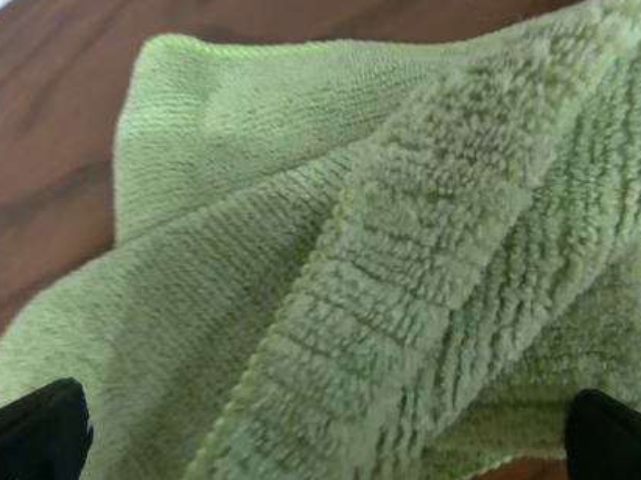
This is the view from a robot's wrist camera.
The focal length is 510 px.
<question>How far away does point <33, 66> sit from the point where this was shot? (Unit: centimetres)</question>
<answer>Its depth is about 18.1 cm.</answer>
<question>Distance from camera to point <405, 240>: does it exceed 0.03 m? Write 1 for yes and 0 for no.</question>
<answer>1</answer>
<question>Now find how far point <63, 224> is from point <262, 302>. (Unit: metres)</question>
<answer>Looks like 0.094 m.</answer>
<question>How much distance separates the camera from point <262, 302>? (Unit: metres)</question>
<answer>About 0.096 m from the camera.</answer>
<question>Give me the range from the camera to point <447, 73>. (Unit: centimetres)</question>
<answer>8.7 cm, roughly.</answer>
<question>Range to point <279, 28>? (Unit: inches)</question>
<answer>Estimated at 6.2 in.</answer>
